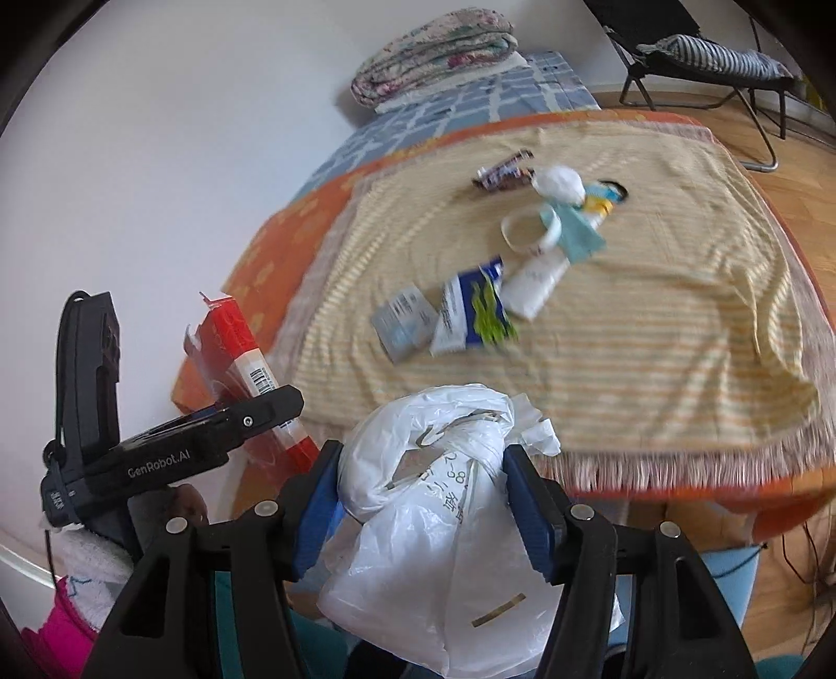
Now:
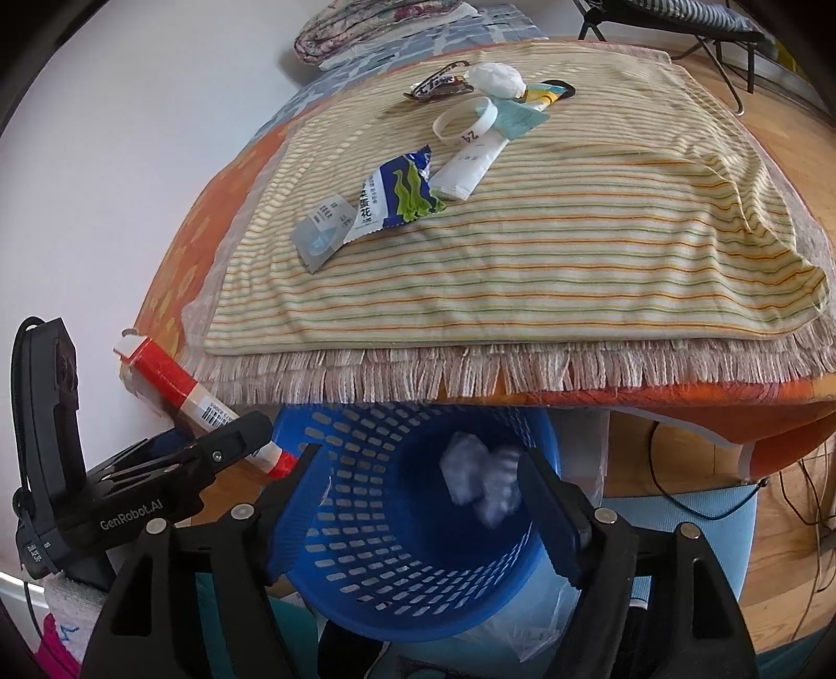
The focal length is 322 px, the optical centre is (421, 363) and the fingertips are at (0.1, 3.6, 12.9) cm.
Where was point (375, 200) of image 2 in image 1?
[455, 310]
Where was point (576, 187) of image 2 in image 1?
[620, 313]
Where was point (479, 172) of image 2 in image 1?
[544, 295]
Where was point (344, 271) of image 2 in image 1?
[424, 368]
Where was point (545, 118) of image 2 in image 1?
[602, 241]
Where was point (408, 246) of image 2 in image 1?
[481, 356]
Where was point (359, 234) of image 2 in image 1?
[443, 346]
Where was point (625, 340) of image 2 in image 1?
[639, 454]
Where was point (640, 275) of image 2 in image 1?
[659, 400]
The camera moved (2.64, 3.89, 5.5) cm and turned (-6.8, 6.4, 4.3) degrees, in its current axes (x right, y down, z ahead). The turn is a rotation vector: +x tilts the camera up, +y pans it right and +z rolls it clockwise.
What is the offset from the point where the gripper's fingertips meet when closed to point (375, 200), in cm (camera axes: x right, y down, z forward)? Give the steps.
In image 1: (455, 310)
Lens distortion: too large to triangulate
Estimated depth ≈ 20.3 cm
Right of the camera ≈ -3.2 cm
Down from the camera ≈ -11.4 cm
From the fingertips = (right, down, depth) − fingertips = (-3.2, -11.4, 20.3) − (0.1, 3.6, 12.9) = (-3.3, -15.0, 7.4) cm
Between the fingers? no
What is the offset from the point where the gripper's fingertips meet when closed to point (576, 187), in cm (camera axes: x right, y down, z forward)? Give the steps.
In image 1: (620, 313)
Lens distortion: too large to triangulate
Estimated depth ≈ 16.7 cm
Right of the camera ≈ 10.0 cm
Down from the camera ≈ -11.3 cm
From the fingertips = (right, down, depth) − fingertips = (10.0, -11.3, 16.7) − (0.1, 3.6, 12.9) = (9.9, -14.9, 3.8) cm
Between the fingers? no
